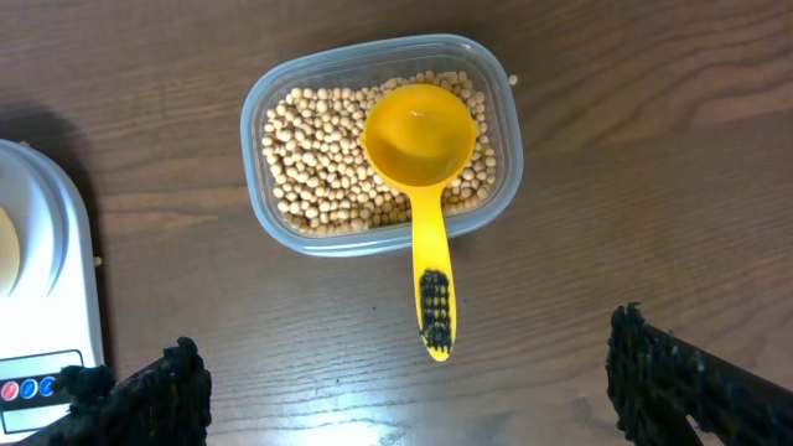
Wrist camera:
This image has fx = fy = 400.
How far would the fingers have to move in a straight line to touch the scale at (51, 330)? Use mm.
312 millimeters.

Exercise: find the lateral displacement from the fingertips to the yellow scoop. Use mm.
16 millimeters right.

After going 330 millimeters forward, am I still short of the yellow scoop?
No.

